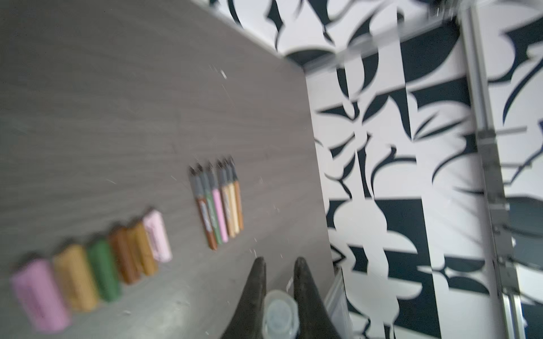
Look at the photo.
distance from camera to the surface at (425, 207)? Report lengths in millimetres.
Roughly 584 mm

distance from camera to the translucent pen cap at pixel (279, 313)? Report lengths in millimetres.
Roughly 64 mm

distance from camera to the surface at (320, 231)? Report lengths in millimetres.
Roughly 642 mm

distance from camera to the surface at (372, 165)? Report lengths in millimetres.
Roughly 655 mm

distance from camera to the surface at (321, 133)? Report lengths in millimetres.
Roughly 744 mm

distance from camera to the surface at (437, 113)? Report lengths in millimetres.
Roughly 548 mm

